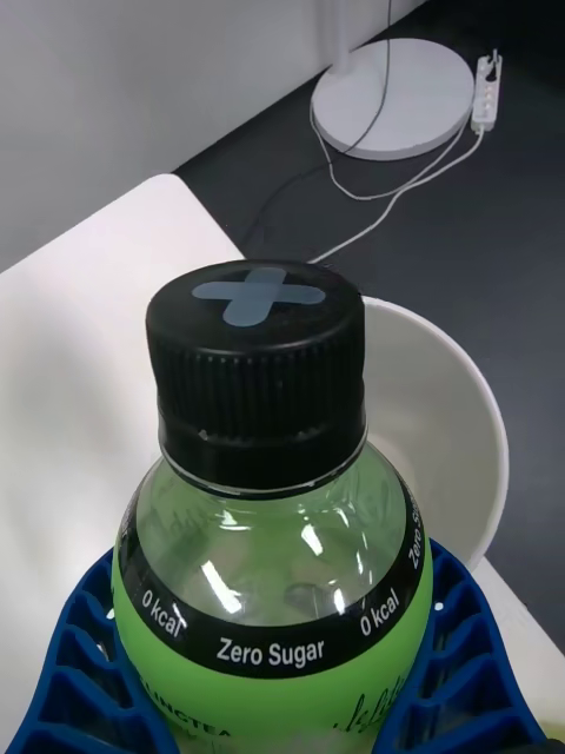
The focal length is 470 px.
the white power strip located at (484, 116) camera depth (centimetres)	157.0
